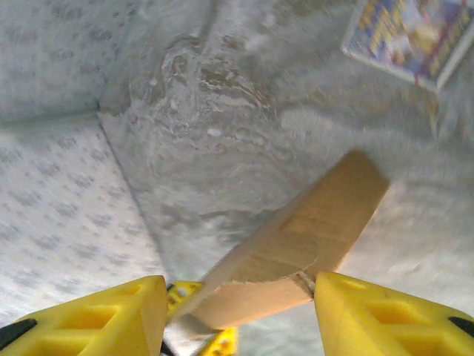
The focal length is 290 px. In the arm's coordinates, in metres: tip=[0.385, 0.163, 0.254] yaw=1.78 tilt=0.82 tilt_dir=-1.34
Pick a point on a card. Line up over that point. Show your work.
Card: pixel (415, 38)
Spot straight below the gripper: (448, 130)
Gap right in the image ≈ -0.035 m
Gap up in the image ≈ 0.070 m
Image right, in the arm's axes = (cos(yaw), sin(yaw)) = (cos(1.78), sin(1.78)) = (-0.208, 0.978)
Image up, in the arm's axes = (-sin(yaw), cos(yaw)) = (-0.978, -0.208)
Move = gap right × image right + gap up × image up = -0.035 × (-0.208, 0.978) + 0.070 × (-0.978, -0.208) = (-0.061, -0.049) m
New position = tip + move = (0.385, 0.163) + (-0.061, -0.049) = (0.324, 0.114) m
Length of the move = √((-0.061)² + (-0.049)²) = 0.078 m
Lined up before moving (within 0.02 m)? 0.078 ≥ 0.02, so no
